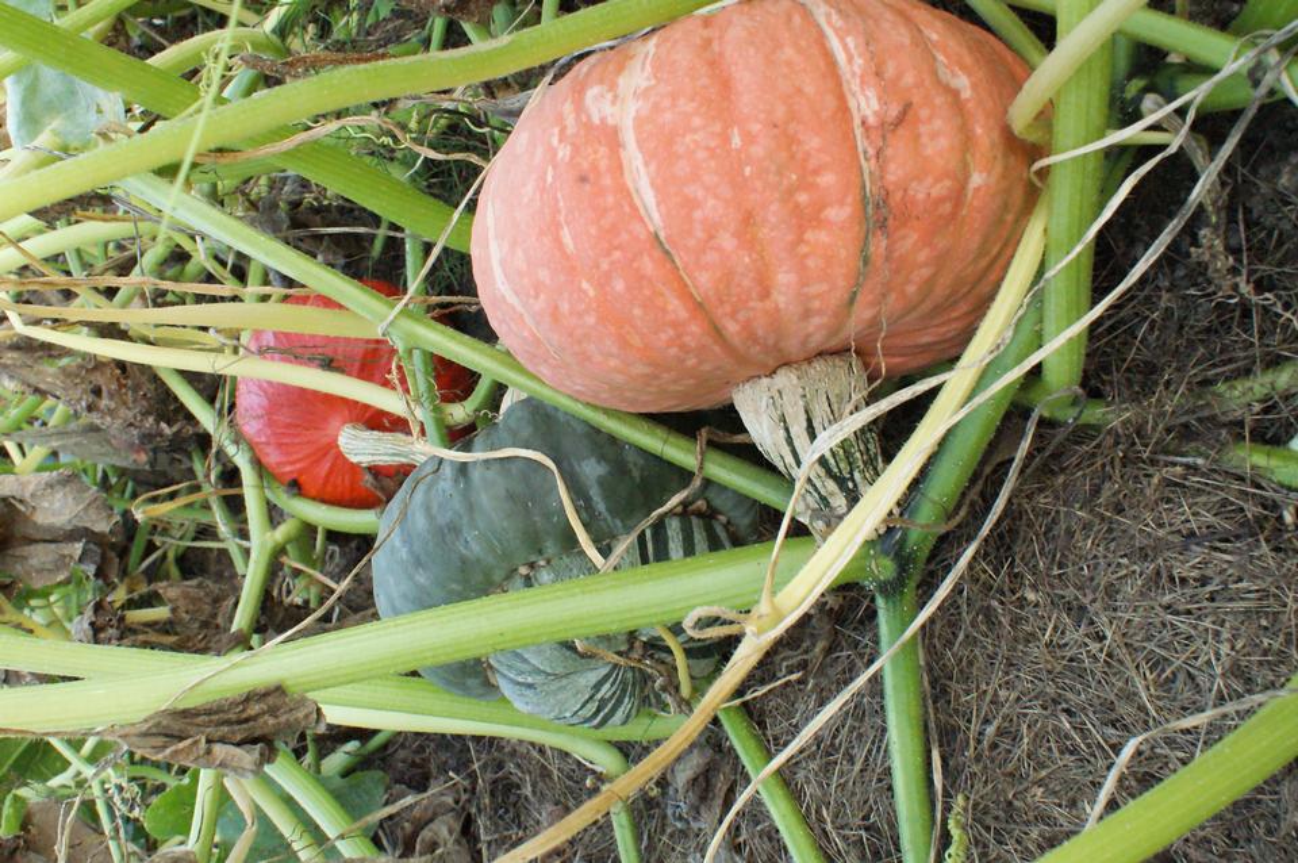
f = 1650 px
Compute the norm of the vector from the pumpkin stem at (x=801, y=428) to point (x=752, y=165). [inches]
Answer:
4.9 inches
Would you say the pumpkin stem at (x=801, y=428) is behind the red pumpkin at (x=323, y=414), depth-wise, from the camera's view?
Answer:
no
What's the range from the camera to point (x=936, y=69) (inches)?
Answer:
24.9 inches
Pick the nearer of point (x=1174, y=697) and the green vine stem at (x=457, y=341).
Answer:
point (x=1174, y=697)
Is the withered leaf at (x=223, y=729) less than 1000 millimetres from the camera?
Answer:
yes
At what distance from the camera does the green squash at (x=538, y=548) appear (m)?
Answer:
0.757 metres
